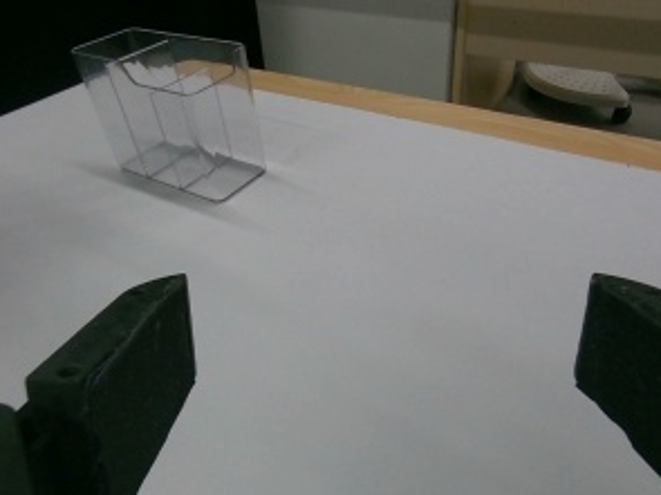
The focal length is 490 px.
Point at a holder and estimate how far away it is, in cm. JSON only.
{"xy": [171, 113], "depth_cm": 33.4}
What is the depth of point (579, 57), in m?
1.273
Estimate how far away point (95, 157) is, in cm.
44.7
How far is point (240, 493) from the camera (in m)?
0.201
